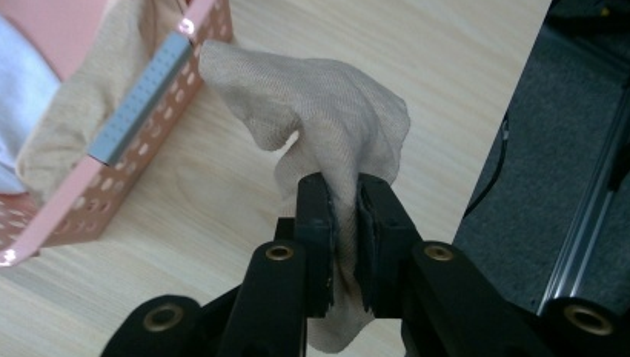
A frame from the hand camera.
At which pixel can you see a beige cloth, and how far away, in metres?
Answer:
(324, 126), 0.10 metres
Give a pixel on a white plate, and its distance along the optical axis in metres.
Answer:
Not in frame.
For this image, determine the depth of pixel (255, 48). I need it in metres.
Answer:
0.27 metres.
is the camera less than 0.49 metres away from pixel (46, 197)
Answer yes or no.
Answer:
Yes.
